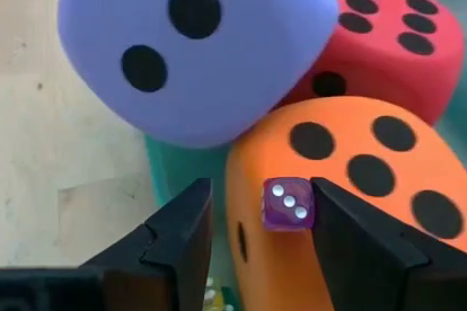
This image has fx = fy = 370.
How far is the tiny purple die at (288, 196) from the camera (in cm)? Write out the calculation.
Actual size: about 1.4 cm
Endpoints: (288, 177), (288, 230)
Size in the image = 230 - 177 = 53 px
Depth = focal length * actual size / size in the image = 370 * 1.4 / 53 = 9.8 cm
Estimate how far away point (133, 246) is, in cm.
6.6
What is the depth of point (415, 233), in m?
0.070
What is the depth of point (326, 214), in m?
0.090
